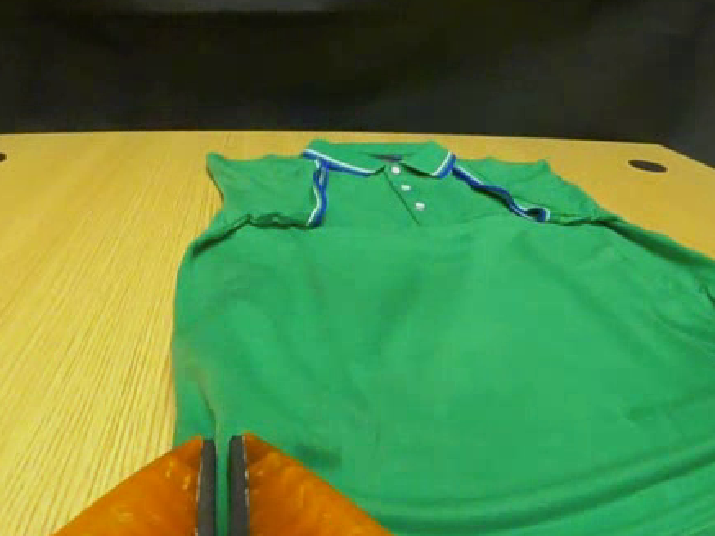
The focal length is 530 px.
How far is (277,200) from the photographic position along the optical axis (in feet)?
1.352

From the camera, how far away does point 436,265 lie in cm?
33.4

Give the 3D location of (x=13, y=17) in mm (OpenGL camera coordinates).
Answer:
(-463, 407, -540)

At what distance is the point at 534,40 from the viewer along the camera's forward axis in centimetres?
66.9

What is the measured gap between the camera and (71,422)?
0.603 ft

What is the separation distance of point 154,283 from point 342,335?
4.65 inches

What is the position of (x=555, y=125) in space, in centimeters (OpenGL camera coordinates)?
(31.4, 23.5, -74.1)

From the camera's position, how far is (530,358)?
0.260 meters

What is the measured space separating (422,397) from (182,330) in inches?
4.85

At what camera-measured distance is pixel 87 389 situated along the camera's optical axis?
203 mm

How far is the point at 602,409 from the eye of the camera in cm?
22.8

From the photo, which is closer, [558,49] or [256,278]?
[256,278]

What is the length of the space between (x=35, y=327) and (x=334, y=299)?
6.46 inches

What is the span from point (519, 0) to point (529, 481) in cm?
70.0

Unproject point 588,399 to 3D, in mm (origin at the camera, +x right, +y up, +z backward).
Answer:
(117, -73, -235)

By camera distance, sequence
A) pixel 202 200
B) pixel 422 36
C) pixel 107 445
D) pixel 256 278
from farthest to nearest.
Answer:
pixel 422 36 > pixel 202 200 > pixel 256 278 > pixel 107 445

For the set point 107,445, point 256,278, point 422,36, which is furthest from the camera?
point 422,36

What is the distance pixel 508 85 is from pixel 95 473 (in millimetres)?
731

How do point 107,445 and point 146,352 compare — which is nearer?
point 107,445

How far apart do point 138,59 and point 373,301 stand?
558 millimetres

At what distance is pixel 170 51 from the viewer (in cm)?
61.7

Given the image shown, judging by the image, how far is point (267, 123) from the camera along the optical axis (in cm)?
69.5

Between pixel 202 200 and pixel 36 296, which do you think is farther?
pixel 202 200
